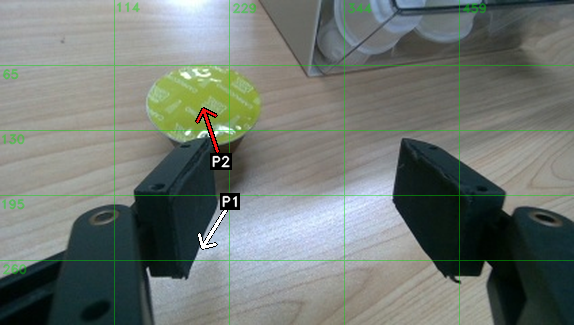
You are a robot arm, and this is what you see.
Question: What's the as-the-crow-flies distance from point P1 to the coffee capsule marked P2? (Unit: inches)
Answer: Around 2.5 inches.

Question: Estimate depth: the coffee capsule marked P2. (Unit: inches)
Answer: Somewhere near 5.4 inches.

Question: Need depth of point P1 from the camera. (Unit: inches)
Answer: 5.4 inches, roughly.

